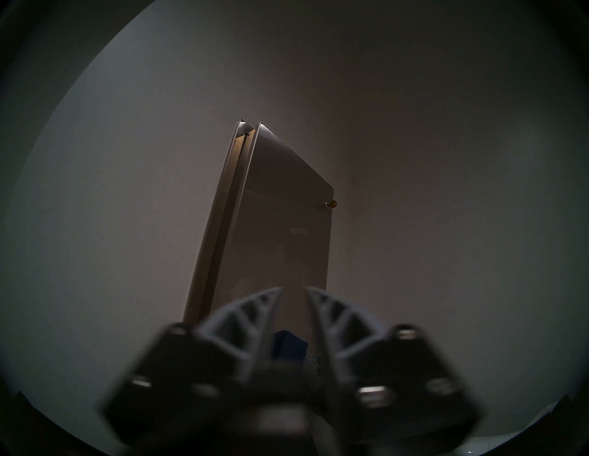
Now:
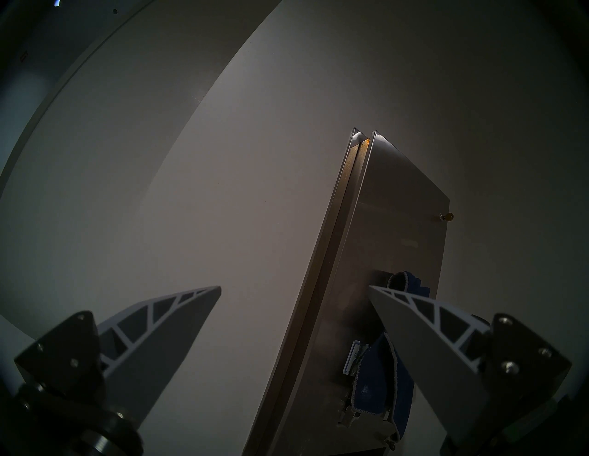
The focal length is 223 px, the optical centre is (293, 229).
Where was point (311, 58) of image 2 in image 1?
[197, 44]
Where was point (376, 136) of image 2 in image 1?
[260, 127]
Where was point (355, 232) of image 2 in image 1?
[243, 223]
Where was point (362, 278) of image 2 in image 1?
[254, 268]
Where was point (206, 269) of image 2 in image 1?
[76, 279]
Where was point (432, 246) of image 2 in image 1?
[319, 231]
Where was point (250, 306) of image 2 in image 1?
[133, 314]
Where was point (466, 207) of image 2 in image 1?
[350, 195]
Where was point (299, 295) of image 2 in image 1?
[189, 294]
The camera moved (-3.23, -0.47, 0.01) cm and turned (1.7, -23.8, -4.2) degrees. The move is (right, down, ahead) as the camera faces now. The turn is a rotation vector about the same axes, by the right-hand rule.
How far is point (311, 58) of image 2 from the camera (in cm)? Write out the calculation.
Same point in image 1: (197, 44)
Lens distortion: too large to triangulate
Depth by eye ≈ 45.4 cm
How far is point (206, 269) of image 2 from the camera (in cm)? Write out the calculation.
Same point in image 1: (76, 279)
Lens distortion: too large to triangulate
Depth by eye ≈ 32.1 cm
